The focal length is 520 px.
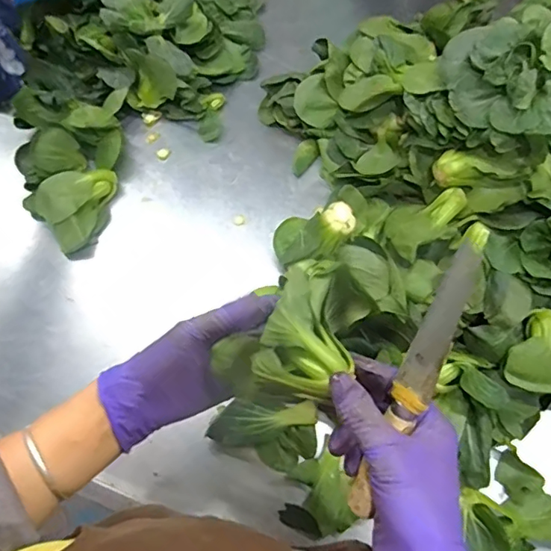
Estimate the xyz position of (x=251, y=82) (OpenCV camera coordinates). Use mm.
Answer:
(-34, -282, 764)

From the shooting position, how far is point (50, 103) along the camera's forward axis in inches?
26.20

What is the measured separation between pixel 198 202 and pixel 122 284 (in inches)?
5.65

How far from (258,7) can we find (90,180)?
396 mm

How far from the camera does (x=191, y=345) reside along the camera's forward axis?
1.316 feet

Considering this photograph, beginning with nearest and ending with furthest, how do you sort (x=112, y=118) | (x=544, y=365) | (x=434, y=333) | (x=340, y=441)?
(x=434, y=333)
(x=340, y=441)
(x=544, y=365)
(x=112, y=118)

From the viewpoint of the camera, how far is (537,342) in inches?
20.18

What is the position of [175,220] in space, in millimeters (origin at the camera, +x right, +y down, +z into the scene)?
(-129, -71, 674)

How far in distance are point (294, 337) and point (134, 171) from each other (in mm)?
449

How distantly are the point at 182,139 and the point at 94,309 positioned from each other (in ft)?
0.859

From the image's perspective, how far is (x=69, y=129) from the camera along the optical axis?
26.10 inches

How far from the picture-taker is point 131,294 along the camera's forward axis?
2.100ft

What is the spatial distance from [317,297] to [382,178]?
289 millimetres

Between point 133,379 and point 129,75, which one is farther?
point 129,75

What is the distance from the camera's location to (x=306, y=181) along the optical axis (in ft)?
2.294

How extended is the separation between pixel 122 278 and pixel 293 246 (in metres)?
0.215

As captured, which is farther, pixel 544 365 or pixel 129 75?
pixel 129 75

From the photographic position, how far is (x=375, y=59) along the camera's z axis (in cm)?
62.2

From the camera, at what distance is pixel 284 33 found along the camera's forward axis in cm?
80.9

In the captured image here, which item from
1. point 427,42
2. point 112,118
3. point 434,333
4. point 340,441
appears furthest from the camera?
point 112,118

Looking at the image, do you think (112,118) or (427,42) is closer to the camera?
(427,42)

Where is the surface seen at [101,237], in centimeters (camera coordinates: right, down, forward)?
(-22.4, -4.8, 67.0)

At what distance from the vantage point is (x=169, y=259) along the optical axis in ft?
2.155
